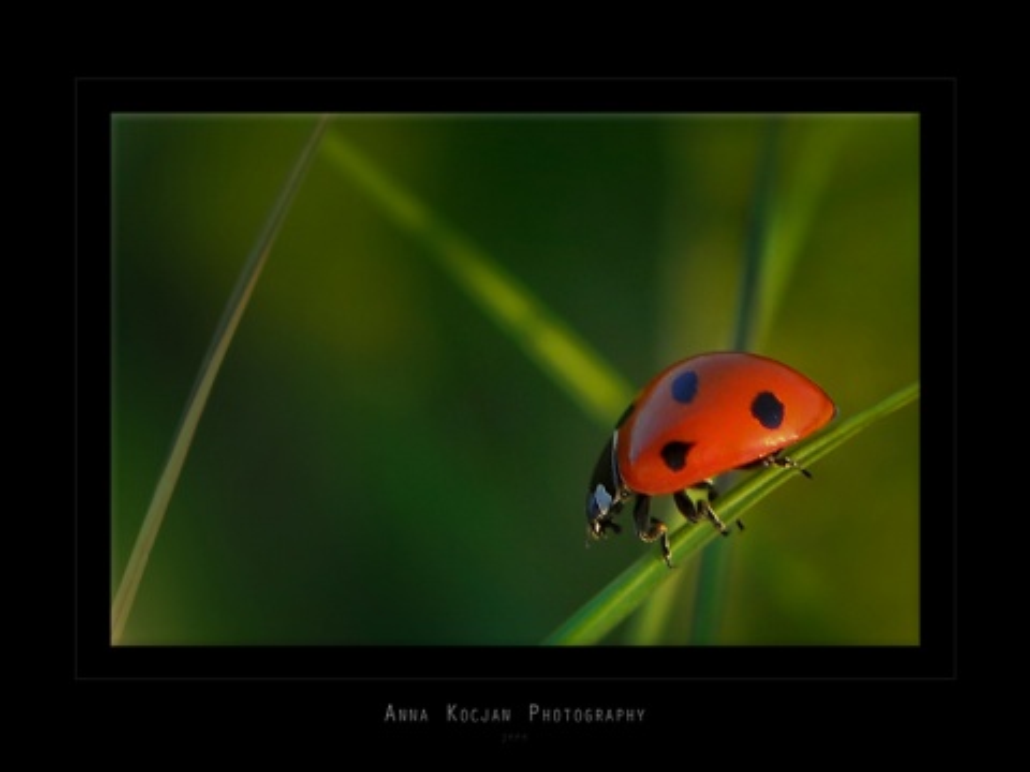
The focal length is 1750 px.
The distance from the camera to the spot at pixel x=346, y=584 is 2 in.
From the lens, the thin grass stem at x=207, y=387 is about 2 in away.
The estimated depth of the spot at pixel x=711, y=266 from the camera is 2 in.
From the viewpoint of this photo, the spot at pixel x=546, y=374 is 2 in away.
